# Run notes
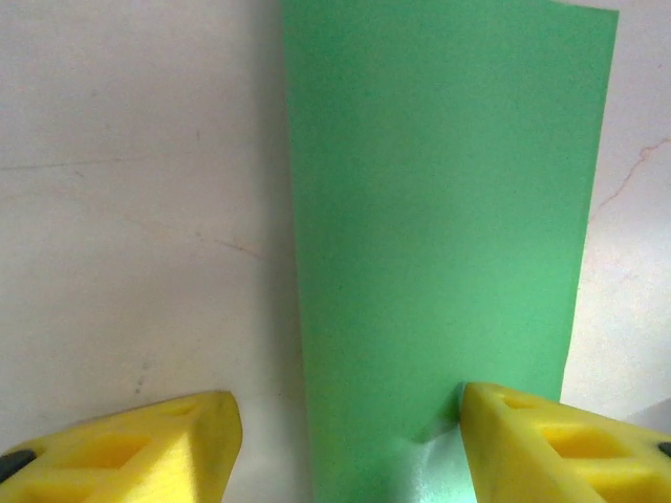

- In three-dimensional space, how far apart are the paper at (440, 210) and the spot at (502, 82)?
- 32 mm.
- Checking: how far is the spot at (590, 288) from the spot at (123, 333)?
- 130 mm.
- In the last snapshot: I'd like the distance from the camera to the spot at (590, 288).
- 127 mm.
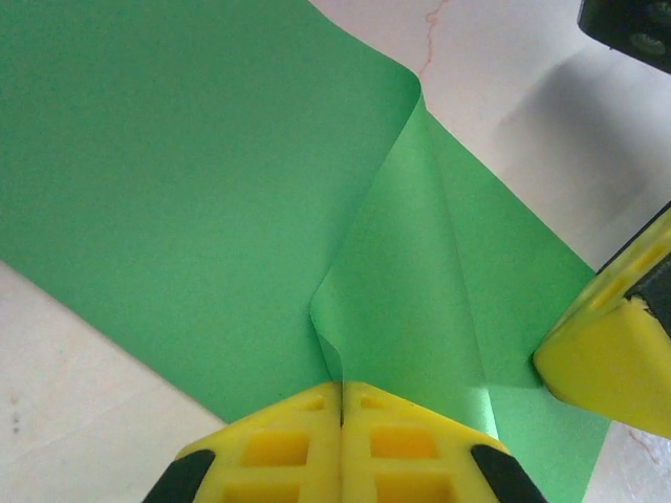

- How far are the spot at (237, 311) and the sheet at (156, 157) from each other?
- 40 mm.
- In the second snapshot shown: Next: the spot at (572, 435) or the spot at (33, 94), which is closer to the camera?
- The spot at (33, 94).
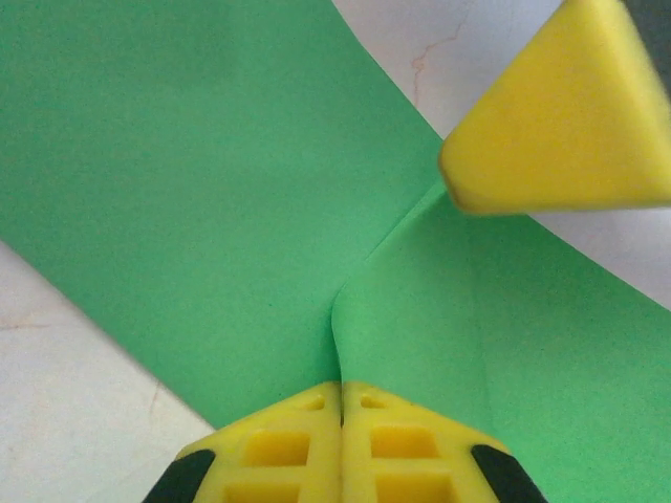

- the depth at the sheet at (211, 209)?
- 92 mm.
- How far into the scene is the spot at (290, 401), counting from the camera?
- 81 mm.
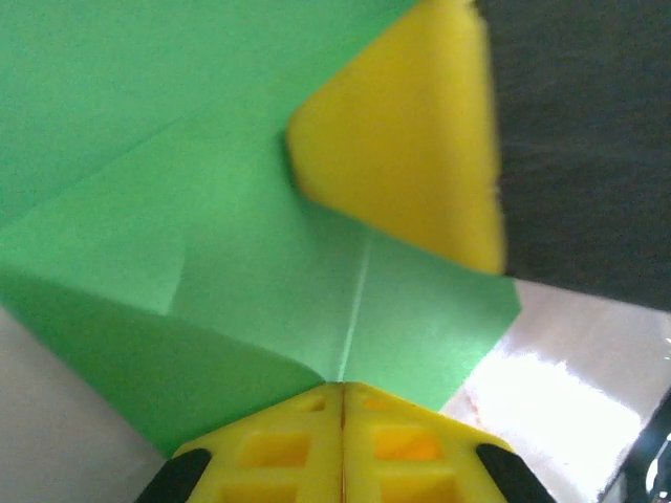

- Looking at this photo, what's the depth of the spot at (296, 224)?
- 82 mm.
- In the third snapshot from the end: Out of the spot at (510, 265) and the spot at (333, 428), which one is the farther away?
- The spot at (510, 265).
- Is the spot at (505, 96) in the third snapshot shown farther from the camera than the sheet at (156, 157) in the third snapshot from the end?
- No.
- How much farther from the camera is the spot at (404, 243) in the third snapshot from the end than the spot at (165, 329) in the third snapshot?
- 21 mm.
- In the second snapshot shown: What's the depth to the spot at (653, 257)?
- 95 mm.
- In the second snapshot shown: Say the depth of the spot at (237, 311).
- 94 mm.
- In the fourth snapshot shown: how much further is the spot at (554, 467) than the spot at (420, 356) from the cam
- 62 mm.
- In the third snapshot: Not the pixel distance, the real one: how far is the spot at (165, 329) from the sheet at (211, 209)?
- 28 mm.
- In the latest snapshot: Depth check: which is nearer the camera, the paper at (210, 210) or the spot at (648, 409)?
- The paper at (210, 210).
